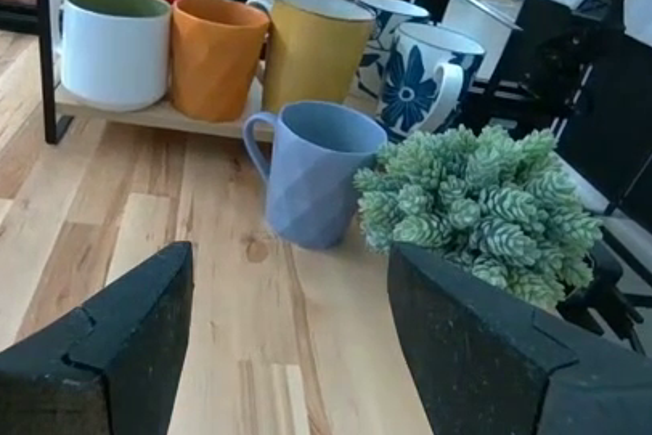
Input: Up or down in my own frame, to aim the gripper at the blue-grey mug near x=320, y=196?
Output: down
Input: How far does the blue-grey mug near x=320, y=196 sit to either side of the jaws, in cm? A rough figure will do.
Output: 4 cm right
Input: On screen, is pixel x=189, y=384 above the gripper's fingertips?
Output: no
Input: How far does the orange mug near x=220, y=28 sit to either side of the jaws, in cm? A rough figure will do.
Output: 4 cm left
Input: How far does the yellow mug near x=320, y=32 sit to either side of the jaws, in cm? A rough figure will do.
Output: 5 cm right
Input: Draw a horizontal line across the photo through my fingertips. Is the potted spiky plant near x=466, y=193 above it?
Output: yes
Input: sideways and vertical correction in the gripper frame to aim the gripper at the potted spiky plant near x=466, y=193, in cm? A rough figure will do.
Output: 13 cm right, 7 cm down
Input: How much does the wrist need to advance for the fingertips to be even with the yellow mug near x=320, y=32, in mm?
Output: 369 mm
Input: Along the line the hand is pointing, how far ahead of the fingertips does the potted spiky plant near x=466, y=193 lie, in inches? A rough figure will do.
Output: 8 in
